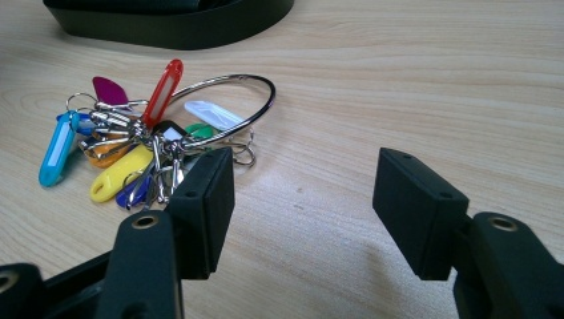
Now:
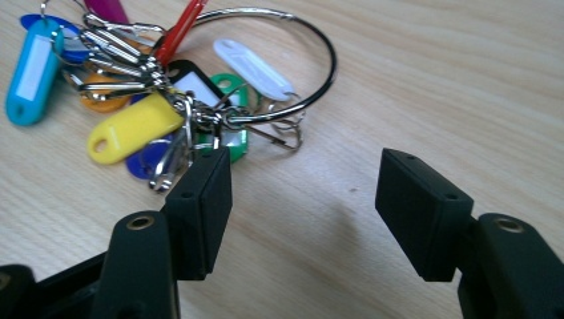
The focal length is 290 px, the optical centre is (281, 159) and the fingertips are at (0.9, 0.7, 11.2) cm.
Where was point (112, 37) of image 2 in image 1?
[113, 114]
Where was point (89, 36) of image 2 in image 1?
[96, 115]
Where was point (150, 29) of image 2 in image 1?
[139, 104]
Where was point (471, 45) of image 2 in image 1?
[402, 63]
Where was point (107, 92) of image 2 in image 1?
[106, 150]
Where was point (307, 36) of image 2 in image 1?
[261, 86]
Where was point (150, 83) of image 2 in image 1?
[133, 134]
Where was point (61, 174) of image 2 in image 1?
[69, 215]
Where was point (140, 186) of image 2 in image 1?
[125, 214]
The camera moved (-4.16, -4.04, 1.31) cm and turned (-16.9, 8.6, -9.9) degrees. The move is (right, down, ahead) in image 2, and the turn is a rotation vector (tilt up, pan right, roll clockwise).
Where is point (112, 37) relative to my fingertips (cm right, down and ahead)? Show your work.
Same point in image 1: (113, 114)
Lens distortion: small
Corrected for the turn = (113, 114) rotated by (16.9, -8.6, 9.9) degrees = (44, -33)
Disparity in y = -33 − 37 = -70 px
Pixels from centre = -33 − 159 = -192 px
Depth = (focal length × move down − pixels from centre × move ahead) ÷ disparity = (290 × (-4.04) − (-192) × 1.31) ÷ (-70) = (-1171.6 − (-251.52)) ÷ (-70) = -920.08 ÷ (-70) = 13.1 cm
Right of the camera = (x − centre x) × depth ÷ focal length = (112 − 281) × 13.1 ÷ 290 = -7.6 cm
Down from the camera = (y − centre y) × depth ÷ focal length = (37 − 159) × 13.1 ÷ 290 = -5.5 cm
From the fingertips = (right, down, depth) − fingertips = (-7.6, -5.5, 13.1) − (0.9, 0.7, 11.2) = (-8.5, -6.2, 1.9) cm
Between the fingers? no
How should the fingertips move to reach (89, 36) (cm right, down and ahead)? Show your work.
Same point in image 1: (96, 115)
Lens distortion: small
Corrected for the turn = (96, 115) rotated by (16.9, -8.6, 9.9) degrees = (20, -37)
Disparity in y = -37 − 36 = -73 px
Pixels from centre = -37 − 159 = -196 px
Depth = (focal length × move down − pixels from centre × move ahead) ÷ disparity = (290 × (-4.04) − (-196) × 1.31) ÷ (-73) = (-1171.6 − (-256.76)) ÷ (-73) = -914.84 ÷ (-73) = 12.5 cm
Right of the camera ≈ -8.4 cm
Down from the camera ≈ -5.4 cm
From the fingertips = (right, down, depth) − fingertips = (-8.4, -5.4, 12.5) − (0.9, 0.7, 11.2) = (-9.3, -6.1, 1.3) cm
Between the fingers? no
